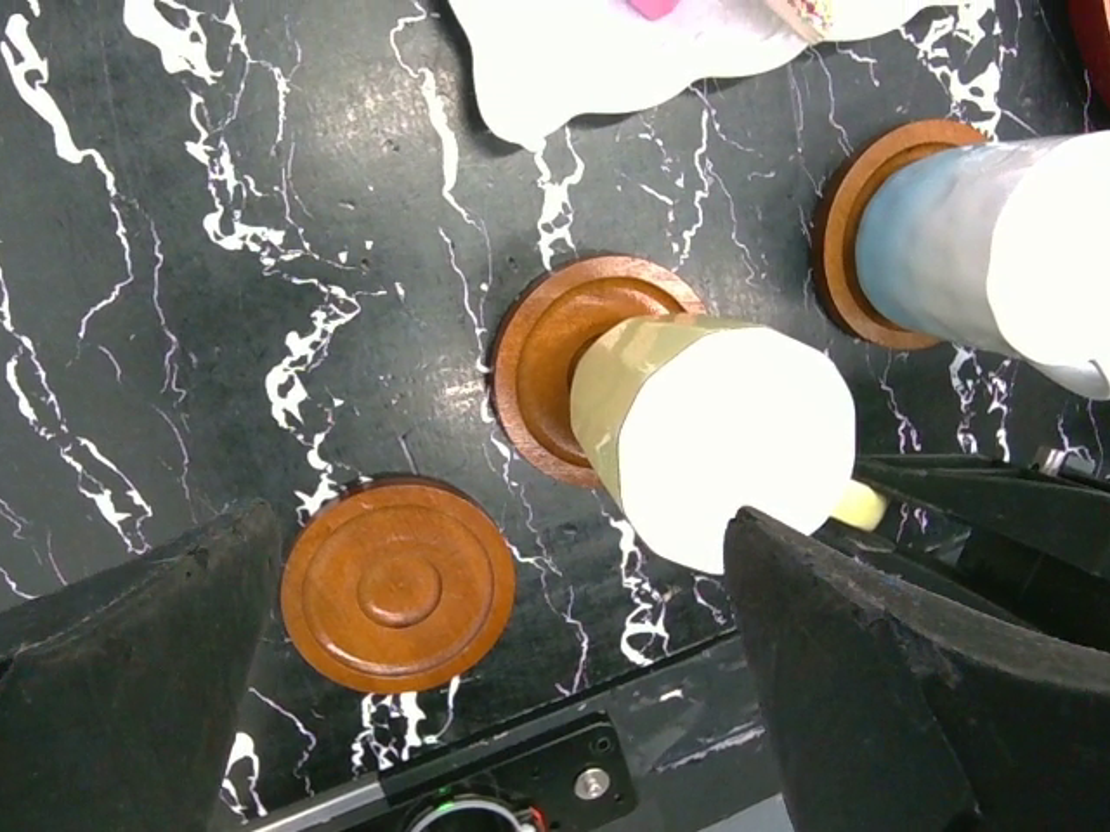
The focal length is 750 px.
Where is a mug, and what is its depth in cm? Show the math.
Position in the image: (1022, 233)
Edge pixels: (981, 347), (1061, 137)
Span in pixels = √((1061 - 981)² + (347 - 137)²) = 225 px
Actual span ≈ 8.0 cm
Depth = focal length · actual span / span in pixels = 750 · 8.0 / 225 = 26.7 cm
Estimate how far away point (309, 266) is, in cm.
31.6
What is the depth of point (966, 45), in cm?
35.3
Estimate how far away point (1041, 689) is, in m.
0.060
